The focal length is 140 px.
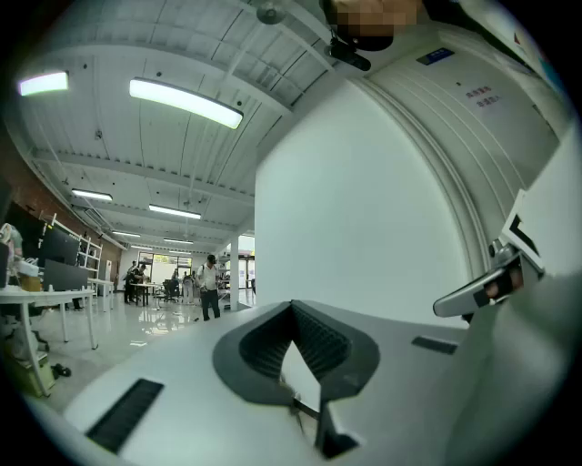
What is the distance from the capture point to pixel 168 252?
442.9 cm

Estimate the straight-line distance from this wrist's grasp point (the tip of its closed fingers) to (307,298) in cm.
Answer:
74.4

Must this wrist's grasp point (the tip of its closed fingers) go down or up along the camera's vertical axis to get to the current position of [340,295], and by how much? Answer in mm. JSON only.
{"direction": "down", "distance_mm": 257}

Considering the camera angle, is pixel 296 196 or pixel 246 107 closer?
pixel 296 196

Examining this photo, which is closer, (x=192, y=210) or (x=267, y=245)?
(x=267, y=245)

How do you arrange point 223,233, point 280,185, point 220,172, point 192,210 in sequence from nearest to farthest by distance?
point 280,185 → point 220,172 → point 192,210 → point 223,233

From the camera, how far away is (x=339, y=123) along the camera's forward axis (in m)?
0.803

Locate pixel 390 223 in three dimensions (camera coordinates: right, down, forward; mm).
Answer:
(427, -40, 519)

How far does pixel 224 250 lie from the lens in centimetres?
487.2

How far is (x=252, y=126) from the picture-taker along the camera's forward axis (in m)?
1.607

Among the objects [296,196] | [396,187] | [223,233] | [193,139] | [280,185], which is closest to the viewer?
[396,187]

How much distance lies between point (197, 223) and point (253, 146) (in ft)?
10.842

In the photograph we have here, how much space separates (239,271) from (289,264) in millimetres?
4283

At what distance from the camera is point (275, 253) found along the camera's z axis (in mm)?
1091

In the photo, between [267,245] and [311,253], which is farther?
[267,245]

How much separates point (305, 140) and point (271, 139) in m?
0.778

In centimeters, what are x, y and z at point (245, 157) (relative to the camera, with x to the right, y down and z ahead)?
(-80.3, -128.9, 213.0)

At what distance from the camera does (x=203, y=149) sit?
180.8 cm

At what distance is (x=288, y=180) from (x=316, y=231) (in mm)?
569

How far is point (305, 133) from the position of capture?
1.082m

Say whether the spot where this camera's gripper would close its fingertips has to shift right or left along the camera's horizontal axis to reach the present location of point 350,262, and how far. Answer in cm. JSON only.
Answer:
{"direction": "right", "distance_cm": 27.5}

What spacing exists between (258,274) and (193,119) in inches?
85.04

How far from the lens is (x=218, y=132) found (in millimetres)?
1596

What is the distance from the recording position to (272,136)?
1.596m

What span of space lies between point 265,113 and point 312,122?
2.944 feet

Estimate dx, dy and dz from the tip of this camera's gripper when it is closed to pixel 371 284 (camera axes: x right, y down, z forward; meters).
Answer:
(0.338, 0.172, 0.417)

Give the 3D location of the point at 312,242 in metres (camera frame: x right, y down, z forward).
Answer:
(0.125, 0.061, 0.825)
